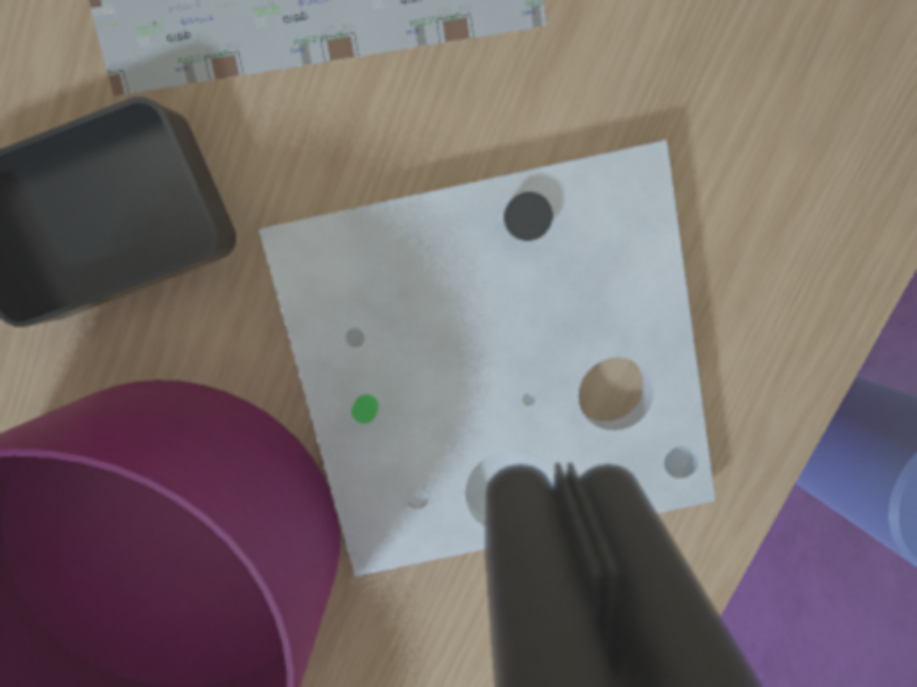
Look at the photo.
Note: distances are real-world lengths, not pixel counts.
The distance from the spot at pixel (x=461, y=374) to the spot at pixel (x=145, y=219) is 174 mm.
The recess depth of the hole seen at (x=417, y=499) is 4 mm.
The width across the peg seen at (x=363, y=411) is 13 mm.
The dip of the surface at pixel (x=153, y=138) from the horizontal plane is 0 degrees.
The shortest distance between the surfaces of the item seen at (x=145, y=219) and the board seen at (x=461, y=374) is 16 mm.
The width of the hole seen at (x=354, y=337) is 10 mm.
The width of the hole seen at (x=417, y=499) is 11 mm.
